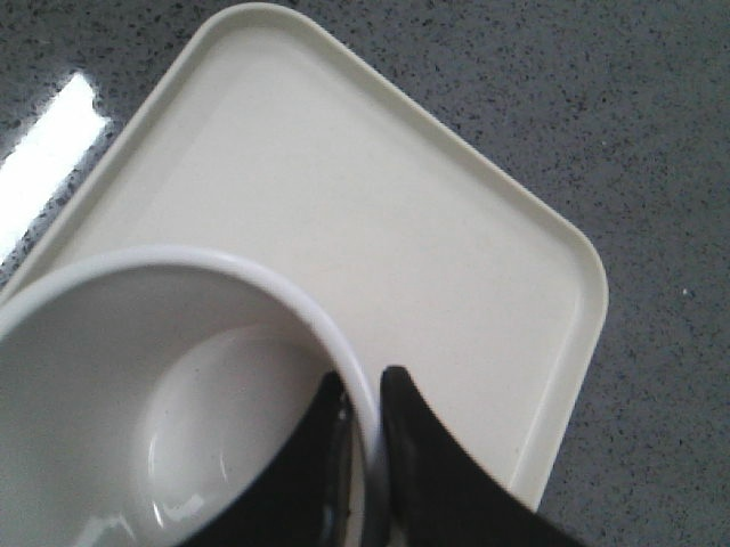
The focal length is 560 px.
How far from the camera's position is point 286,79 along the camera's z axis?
0.234 meters

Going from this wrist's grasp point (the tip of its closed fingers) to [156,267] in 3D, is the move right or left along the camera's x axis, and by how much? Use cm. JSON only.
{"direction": "left", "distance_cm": 4.5}

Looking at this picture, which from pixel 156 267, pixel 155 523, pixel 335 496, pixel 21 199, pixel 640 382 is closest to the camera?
pixel 335 496

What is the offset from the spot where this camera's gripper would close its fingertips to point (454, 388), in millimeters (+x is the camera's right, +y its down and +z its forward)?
(38, 25, 132)

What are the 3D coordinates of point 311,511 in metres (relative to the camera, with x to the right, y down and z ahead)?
(-0.006, 0.030, 0.067)

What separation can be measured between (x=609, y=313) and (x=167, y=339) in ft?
0.755

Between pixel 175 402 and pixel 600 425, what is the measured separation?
0.213m

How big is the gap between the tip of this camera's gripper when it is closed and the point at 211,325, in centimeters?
5.8

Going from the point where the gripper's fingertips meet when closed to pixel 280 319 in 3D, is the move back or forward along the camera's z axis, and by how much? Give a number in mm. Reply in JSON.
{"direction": "forward", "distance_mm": 33}

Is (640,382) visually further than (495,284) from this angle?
Yes

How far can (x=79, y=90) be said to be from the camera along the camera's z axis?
0.205 metres

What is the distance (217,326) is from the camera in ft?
0.505

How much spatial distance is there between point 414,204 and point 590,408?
0.136 m

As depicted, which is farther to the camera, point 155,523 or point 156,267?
point 155,523

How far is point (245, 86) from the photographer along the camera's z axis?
227 millimetres

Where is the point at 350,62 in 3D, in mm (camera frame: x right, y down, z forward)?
(-5, -83, 237)

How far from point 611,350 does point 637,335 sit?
0.064ft

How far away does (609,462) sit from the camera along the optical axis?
0.919 ft

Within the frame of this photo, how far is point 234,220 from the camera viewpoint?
0.718ft

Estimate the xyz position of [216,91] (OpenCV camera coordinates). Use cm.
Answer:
(-5.7, -6.6, 22.2)

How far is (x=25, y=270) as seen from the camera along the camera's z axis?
0.187 m

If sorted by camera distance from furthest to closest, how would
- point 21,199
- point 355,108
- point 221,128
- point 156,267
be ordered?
point 355,108 → point 221,128 → point 21,199 → point 156,267

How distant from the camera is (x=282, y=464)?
0.078 m

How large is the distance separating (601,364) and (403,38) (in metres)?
0.188

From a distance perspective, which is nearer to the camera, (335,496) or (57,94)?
(335,496)

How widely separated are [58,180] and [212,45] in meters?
0.076

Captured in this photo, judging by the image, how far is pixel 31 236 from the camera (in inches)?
7.59
